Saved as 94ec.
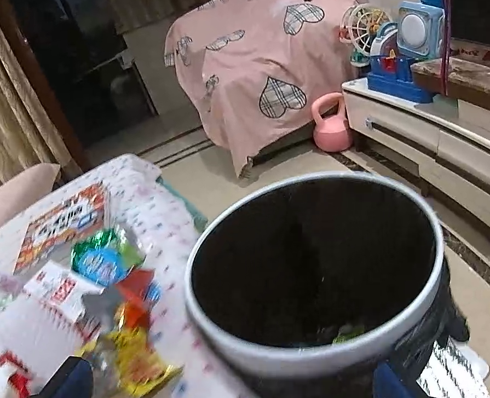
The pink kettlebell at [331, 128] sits one hundred forty-four centimetres from the camera.
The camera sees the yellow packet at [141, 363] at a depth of twenty centimetres.
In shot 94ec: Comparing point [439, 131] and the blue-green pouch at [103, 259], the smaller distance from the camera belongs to the blue-green pouch at [103, 259].
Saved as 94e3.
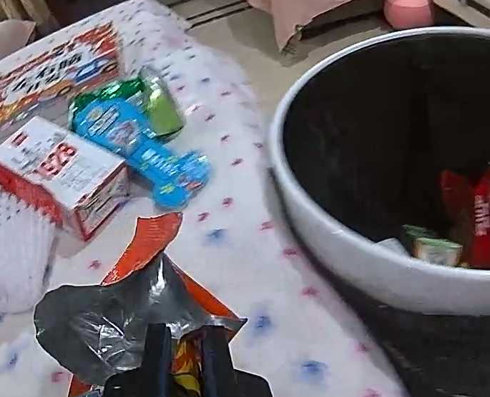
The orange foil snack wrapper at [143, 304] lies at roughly twelve centimetres from the camera.
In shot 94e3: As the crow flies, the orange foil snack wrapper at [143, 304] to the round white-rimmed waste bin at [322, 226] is eight centimetres.
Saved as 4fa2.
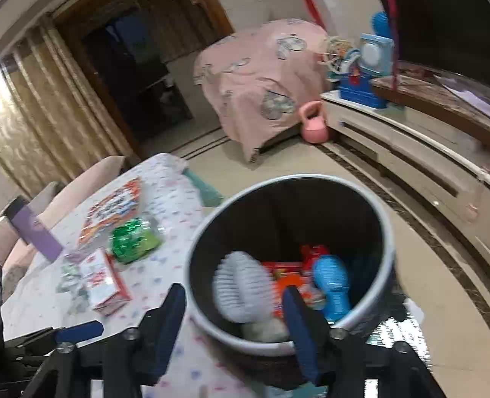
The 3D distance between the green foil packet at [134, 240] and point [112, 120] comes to two hundred seventeen centimetres.
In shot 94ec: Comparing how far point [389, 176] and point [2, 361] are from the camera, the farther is point [389, 176].
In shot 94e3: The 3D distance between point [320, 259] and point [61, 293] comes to eleven centimetres.
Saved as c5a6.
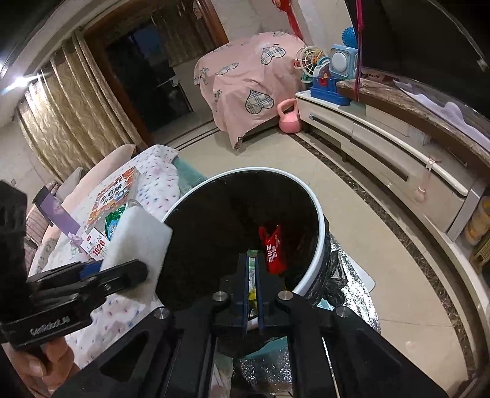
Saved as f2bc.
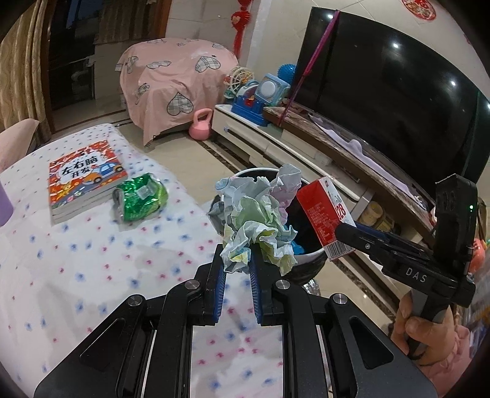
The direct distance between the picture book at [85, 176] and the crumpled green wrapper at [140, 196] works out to fourteen centimetres.
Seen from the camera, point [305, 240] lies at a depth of thirty-six centimetres.
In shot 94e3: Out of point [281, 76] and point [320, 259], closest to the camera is point [320, 259].
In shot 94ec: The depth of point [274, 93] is one hundred thirty-nine centimetres.
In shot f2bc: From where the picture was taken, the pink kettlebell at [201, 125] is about one hundred thirty-nine centimetres away.
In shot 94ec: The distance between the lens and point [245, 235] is thirty-three centimetres.
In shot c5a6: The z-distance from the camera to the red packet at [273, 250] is twenty-eight centimetres.
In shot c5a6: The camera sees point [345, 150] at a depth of eighty-five centimetres.
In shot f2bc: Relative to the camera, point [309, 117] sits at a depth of one hundred three centimetres.
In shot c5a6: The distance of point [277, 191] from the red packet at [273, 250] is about nine centimetres.
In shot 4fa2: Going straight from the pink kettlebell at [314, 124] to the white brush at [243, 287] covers one hundred thirty centimetres.
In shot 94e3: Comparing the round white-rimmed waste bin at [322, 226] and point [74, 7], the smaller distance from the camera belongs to the round white-rimmed waste bin at [322, 226].
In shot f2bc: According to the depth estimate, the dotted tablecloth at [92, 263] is nineteen centimetres from the camera.
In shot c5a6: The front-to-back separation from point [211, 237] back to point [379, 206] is thirty-nine centimetres.
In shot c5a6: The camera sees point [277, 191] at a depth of twenty-three centimetres.
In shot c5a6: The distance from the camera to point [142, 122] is one hundred ninety-eight centimetres.
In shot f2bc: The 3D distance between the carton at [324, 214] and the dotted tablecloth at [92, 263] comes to twenty-nine centimetres.
